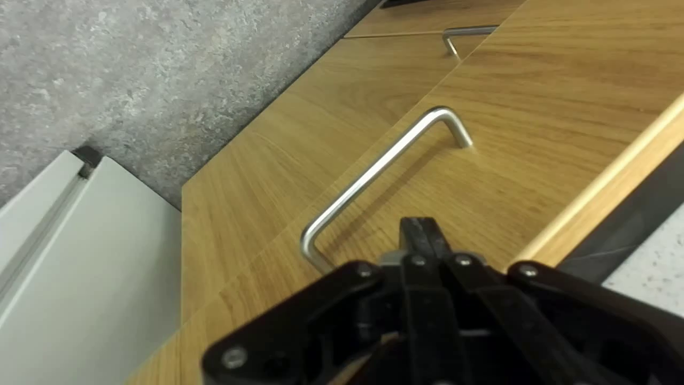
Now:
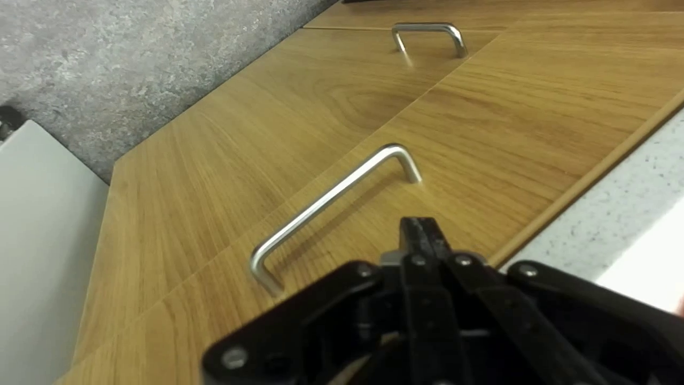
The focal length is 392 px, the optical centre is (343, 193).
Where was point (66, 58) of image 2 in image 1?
[131, 96]
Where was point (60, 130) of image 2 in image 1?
[131, 162]
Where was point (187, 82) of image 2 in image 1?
[238, 104]
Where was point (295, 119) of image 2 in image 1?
[353, 133]
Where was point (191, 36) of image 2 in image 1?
[239, 60]
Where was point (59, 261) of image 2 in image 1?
[148, 285]
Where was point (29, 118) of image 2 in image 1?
[104, 155]
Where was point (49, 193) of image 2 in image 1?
[131, 223]
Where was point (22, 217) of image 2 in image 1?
[113, 248]
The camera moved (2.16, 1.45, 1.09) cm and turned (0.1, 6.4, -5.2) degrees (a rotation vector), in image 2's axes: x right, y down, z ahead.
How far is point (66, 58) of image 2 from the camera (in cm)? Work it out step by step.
In image 1: (131, 96)
Lens distortion: small
Without the rotation = (131, 96) rotated by (-0.1, -6.4, 5.2) degrees = (81, 68)
Parallax in x = 81 - 66 = 15 px
Pixels from centre = 81 - 343 = -262 px
Depth = (focal length · move right - pixels from centre · move ahead) / parallax = (392 · 2.16 - (-262) · 1.09) / 15 = (846.72 - (-285.58)) / 15 = 1132.3 / 15 = 75.5 cm
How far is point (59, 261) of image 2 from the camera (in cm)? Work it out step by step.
In image 1: (148, 285)
Lens distortion: small
Without the rotation = (148, 285) rotated by (-0.1, -6.4, 5.2) degrees = (82, 271)
Parallax in x = 82 - 59 = 23 px
Pixels from centre = 82 - 343 = -261 px
Depth = (focal length · move right - pixels from centre · move ahead) / parallax = (392 · 2.16 - (-261) · 1.09) / 23 = (846.72 - (-284.49)) / 23 = 1131.21 / 23 = 49.2 cm
